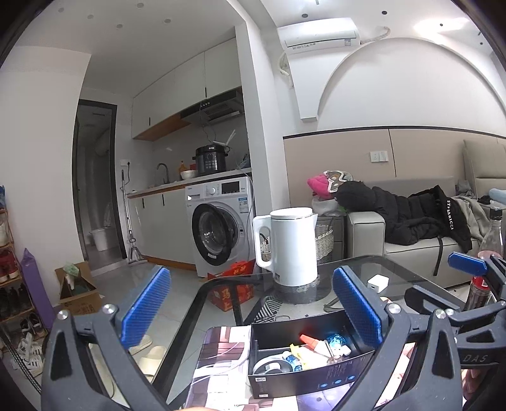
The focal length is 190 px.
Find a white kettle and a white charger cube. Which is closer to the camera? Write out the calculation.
White kettle: pixel (292, 263), depth ≈ 54.7 cm
White charger cube: pixel (378, 283), depth ≈ 41.2 cm
Comparison: 41.2 < 54.7
Closer: white charger cube
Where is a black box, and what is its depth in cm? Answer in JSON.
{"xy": [271, 339], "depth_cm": 29.8}
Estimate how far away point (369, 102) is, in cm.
137.3
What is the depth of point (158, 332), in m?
0.87
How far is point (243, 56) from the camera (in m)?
1.23
